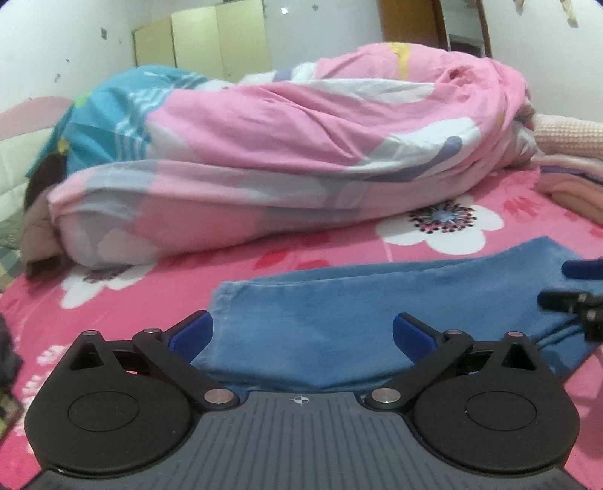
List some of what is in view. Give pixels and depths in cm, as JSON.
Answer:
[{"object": "pink flowered bedsheet", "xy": [132, 297], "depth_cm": 35.5}]

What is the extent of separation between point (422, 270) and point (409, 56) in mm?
533

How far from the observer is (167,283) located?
383mm

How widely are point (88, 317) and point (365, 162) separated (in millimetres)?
458

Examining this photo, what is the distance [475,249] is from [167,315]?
424 millimetres

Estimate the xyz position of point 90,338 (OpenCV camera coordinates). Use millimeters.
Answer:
(-73, 32, 73)

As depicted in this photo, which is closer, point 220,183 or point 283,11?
point 220,183

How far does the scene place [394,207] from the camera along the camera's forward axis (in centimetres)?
44.3

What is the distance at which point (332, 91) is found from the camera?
42.7cm

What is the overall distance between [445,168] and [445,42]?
9.186 feet

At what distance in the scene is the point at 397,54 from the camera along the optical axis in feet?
1.656

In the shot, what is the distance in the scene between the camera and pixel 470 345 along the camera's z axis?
7.9 centimetres

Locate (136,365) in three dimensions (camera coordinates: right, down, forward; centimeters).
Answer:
(-5.6, 4.0, 7.8)

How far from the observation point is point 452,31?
2002mm

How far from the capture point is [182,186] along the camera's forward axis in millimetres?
367

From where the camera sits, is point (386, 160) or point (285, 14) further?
point (285, 14)

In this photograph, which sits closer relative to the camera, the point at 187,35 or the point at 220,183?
the point at 220,183

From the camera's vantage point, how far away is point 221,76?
1.795m
